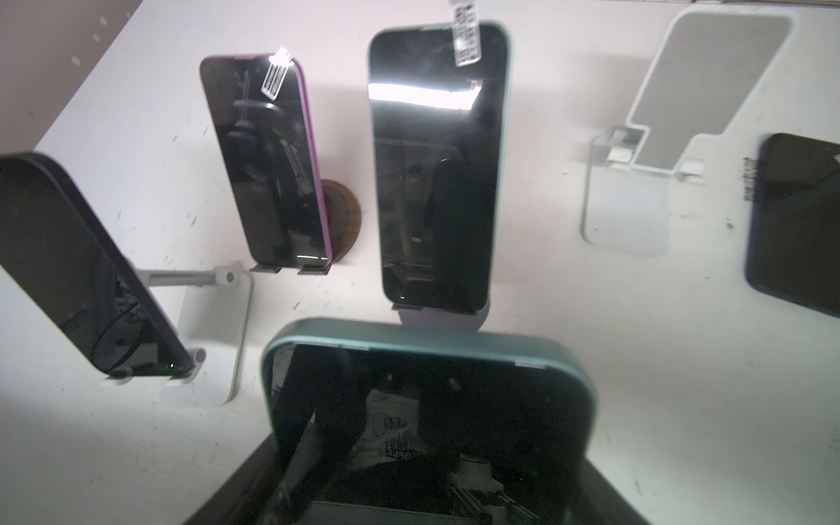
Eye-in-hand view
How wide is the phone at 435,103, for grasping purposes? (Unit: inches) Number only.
2.7

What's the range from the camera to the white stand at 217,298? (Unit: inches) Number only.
11.1

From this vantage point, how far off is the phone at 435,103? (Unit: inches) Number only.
5.9

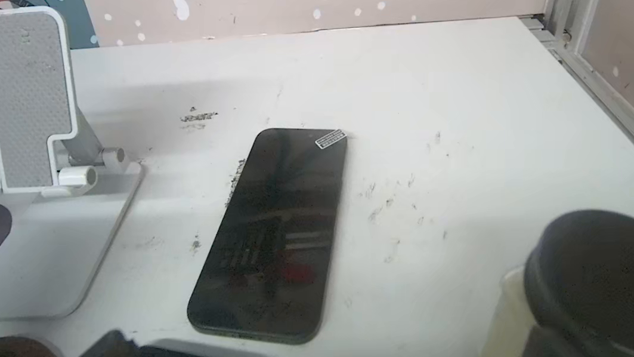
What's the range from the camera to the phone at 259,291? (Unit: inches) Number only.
8.5

